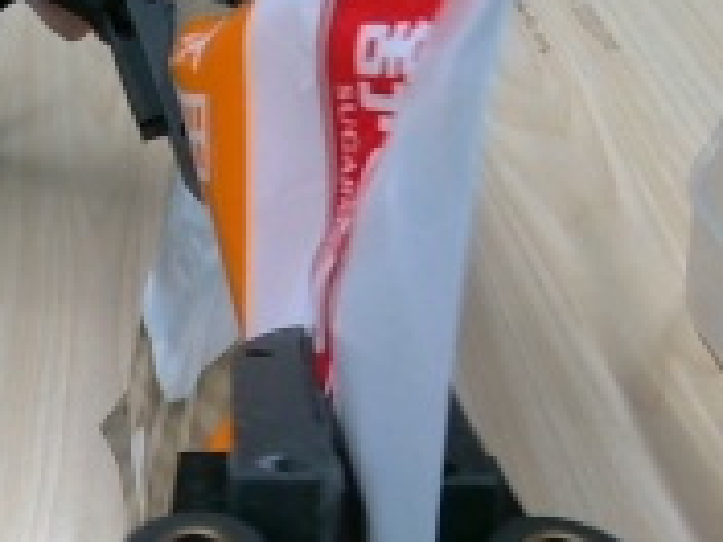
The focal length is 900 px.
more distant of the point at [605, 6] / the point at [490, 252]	The point at [605, 6]
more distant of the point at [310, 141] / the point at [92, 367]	The point at [92, 367]
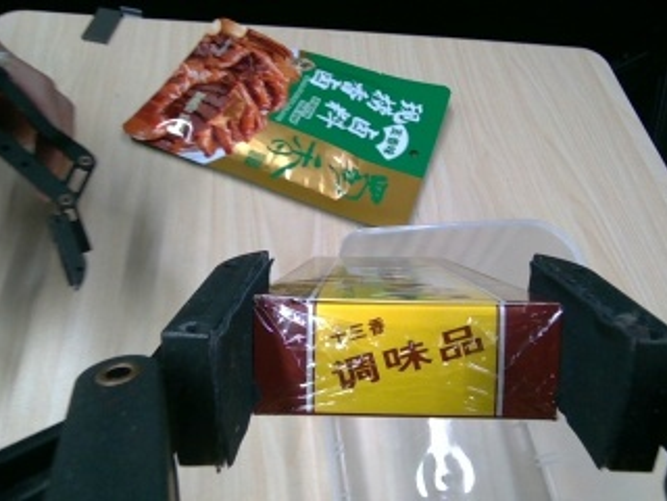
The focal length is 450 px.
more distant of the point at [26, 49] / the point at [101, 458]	The point at [26, 49]
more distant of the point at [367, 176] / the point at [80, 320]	The point at [367, 176]
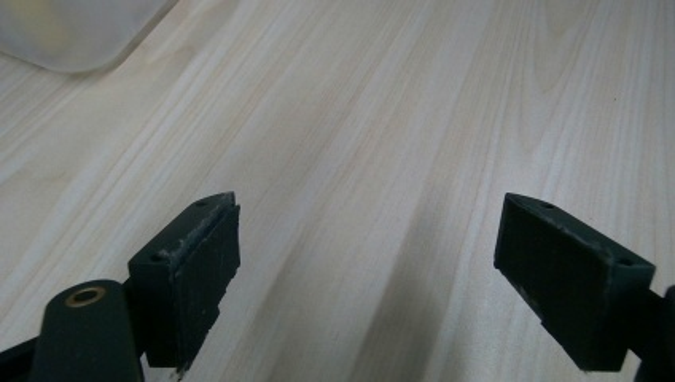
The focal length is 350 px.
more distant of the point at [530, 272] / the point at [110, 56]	The point at [110, 56]
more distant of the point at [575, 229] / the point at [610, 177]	The point at [610, 177]
